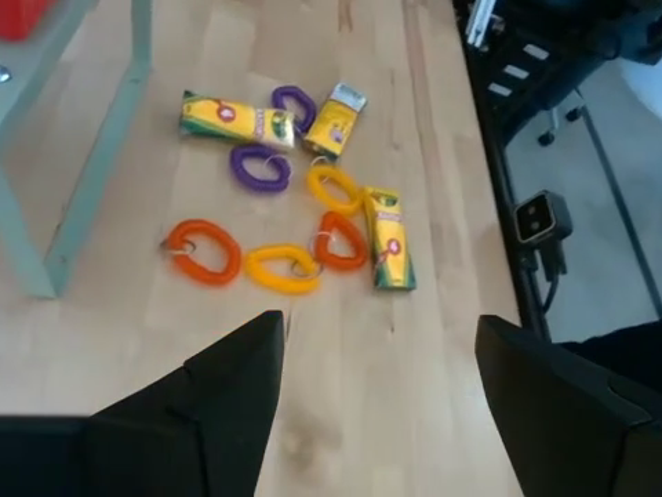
Operator: Break down the path from the hand to the yellow box at (328, 133) into its three gripper-frame parts. (Unit: centimetres) Roughly is fine. Return JSON. Use signs: + is right and down and forward.
Robot: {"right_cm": -2, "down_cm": -2, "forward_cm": 33}
